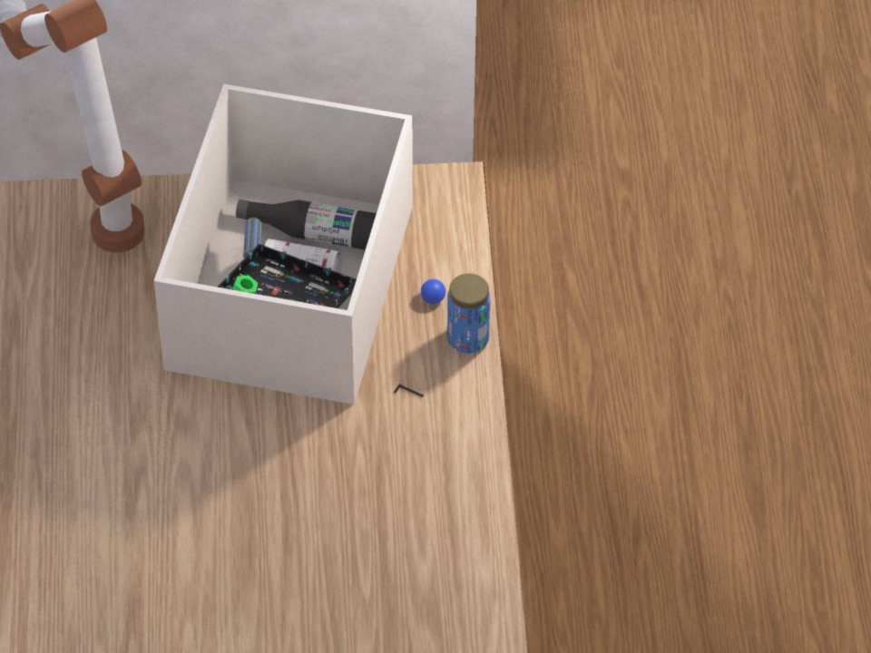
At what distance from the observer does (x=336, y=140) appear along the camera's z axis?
187.24 inches

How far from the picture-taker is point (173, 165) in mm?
5397

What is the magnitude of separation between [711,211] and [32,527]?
1969 millimetres

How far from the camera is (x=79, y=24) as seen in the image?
447.5cm

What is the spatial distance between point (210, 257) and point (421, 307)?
347 mm

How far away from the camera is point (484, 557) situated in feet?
14.610

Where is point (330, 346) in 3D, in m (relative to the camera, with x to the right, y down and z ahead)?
(-0.156, 0.030, 4.517)

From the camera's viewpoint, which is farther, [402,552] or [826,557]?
[826,557]

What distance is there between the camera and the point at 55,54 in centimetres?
515.3

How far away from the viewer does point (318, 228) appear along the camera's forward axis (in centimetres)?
476.7

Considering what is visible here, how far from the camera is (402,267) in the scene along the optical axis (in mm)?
4784

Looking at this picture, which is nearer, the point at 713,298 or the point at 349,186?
the point at 349,186

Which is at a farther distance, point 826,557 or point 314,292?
point 826,557

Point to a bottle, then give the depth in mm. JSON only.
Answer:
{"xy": [313, 221], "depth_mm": 4766}

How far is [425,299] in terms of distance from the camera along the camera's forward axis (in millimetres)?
4719

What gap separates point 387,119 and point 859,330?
1474 mm

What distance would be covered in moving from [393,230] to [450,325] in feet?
0.591

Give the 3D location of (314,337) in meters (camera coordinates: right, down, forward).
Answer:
(-0.180, 0.017, 4.508)

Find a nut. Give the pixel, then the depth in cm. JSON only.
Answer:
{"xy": [246, 283], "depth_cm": 458.2}
